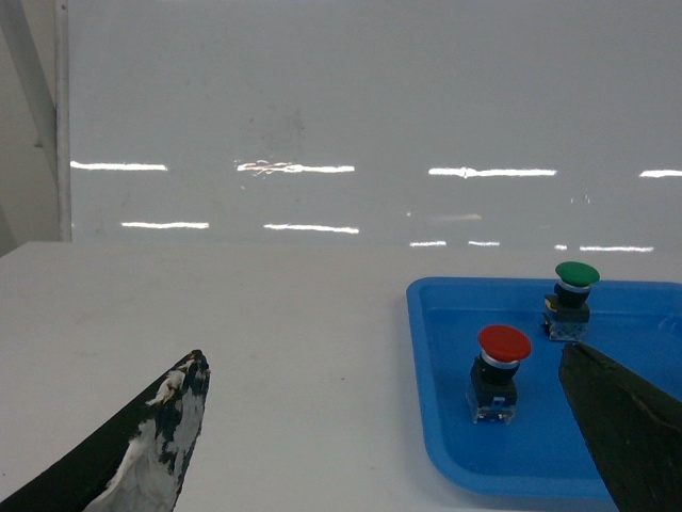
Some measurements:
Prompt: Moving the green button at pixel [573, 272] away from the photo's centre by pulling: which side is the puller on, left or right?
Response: right

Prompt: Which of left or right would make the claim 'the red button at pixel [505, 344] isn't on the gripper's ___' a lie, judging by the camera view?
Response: right

